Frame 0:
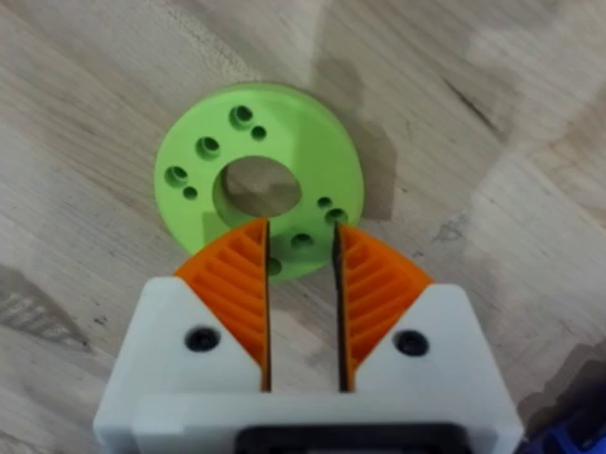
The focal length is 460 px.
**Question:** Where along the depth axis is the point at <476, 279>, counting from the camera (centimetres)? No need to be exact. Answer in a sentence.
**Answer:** The photo places the point at <476, 279> at a depth of 23 cm.

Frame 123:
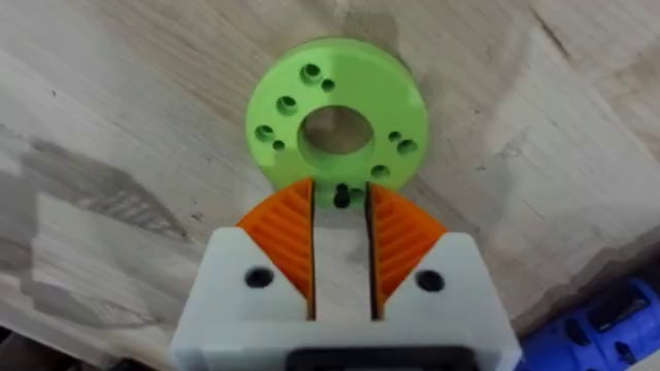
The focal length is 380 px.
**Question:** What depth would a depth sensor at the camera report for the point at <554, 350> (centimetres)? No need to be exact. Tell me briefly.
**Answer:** The point at <554, 350> is at a depth of 25 cm.

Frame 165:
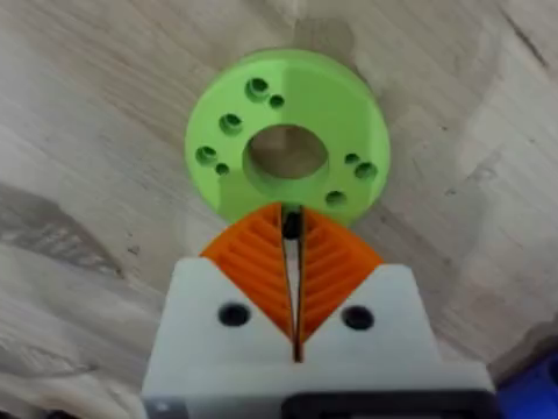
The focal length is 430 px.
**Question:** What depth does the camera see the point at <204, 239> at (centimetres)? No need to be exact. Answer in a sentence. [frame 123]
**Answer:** Judging by eye, the point at <204, 239> is 25 cm from the camera.

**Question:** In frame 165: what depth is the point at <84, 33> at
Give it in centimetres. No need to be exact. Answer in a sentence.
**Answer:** The z-distance from the camera to the point at <84, 33> is 18 cm.

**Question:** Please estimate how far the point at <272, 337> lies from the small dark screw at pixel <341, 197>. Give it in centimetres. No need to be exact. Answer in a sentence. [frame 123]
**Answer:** A straight line from the point at <272, 337> to the small dark screw at pixel <341, 197> would be 9 cm long.

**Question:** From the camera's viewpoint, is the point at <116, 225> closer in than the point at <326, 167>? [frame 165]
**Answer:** no

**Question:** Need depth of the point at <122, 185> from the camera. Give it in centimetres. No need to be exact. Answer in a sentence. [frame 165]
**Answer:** Measured from the camera, the point at <122, 185> is 22 cm away.

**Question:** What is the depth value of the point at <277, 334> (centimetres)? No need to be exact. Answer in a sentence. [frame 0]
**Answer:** Judging by eye, the point at <277, 334> is 25 cm from the camera.

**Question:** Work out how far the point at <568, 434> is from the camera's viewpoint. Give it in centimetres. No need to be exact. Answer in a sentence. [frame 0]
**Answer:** In camera coordinates, the point at <568, 434> has a depth of 24 cm.

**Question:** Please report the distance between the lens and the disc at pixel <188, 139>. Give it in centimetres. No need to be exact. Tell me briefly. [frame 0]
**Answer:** The disc at pixel <188, 139> sits 19 cm from the camera.

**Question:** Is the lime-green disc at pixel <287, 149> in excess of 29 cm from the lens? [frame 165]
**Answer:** no

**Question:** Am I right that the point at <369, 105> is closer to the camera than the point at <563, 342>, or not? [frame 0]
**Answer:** yes

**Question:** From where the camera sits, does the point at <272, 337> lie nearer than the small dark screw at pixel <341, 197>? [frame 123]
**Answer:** yes

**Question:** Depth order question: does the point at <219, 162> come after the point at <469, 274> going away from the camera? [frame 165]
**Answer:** no

